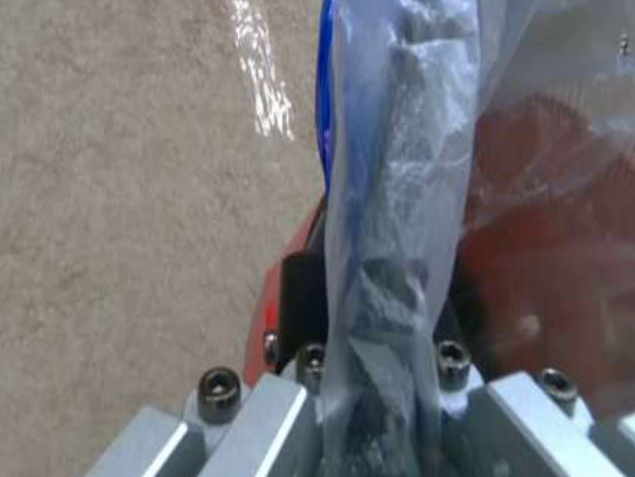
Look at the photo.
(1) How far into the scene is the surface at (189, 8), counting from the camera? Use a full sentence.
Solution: As far as I can tell, the surface at (189, 8) is 49.8 cm from the camera.
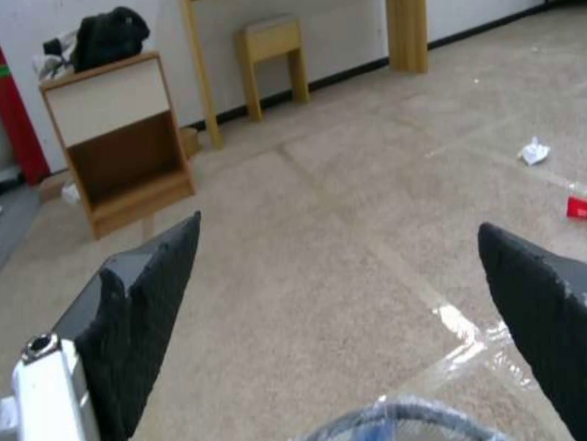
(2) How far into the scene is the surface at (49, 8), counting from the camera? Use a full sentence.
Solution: As far as I can tell, the surface at (49, 8) is 193.0 cm from the camera.
